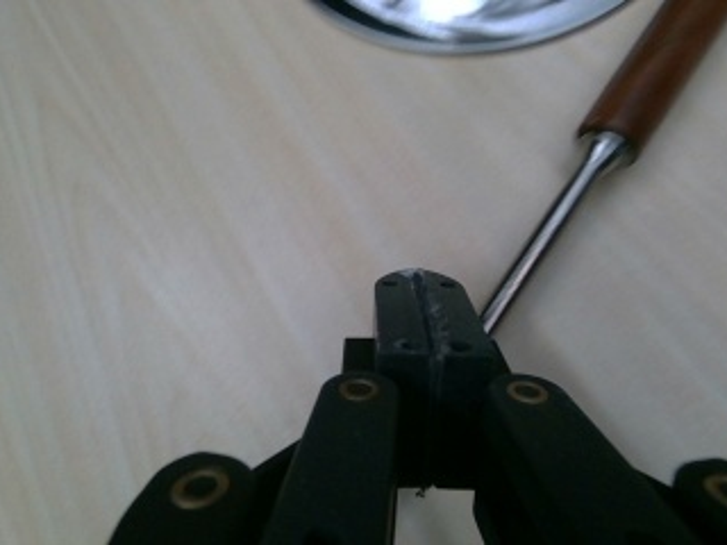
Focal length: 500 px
How far into the scene is the spot at [119, 269], counting from the camera, in mm? Roughly is fine. Tell me briefly.
=> The camera is 157 millimetres from the spot at [119, 269].
depth of the steel shaft seen at [555, 228]
In mm, please. Roughly is fine. Tell me briefly.
=> 135 millimetres from the camera.
Less than 70 millimetres between the lens and the brown wooden handle seen at [662, 62]?
=> No.
Taking 200 millimetres as the threshold, is the spot at [135, 359] beyond it from the camera?
=> No.
The spot at [364, 432] — depth, in mm? Roughly is fine. Tell me briefly.
=> 61 millimetres.
From the brown wooden handle seen at [662, 62], how far is the steel shaft seen at [555, 228], in mm? Roughly is fine. Tell me briefly.
=> Straight line: 54 millimetres.
